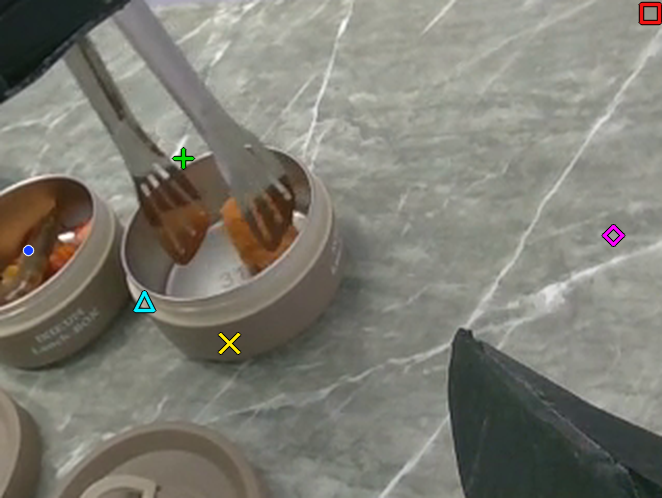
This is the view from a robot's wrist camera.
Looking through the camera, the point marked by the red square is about 52 cm away.
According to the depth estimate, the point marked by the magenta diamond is 41 cm from the camera.
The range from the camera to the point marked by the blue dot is 50 cm.
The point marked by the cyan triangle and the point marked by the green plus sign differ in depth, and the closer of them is the point marked by the cyan triangle.
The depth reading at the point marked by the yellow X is 40 cm.
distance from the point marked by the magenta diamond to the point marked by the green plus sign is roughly 29 cm
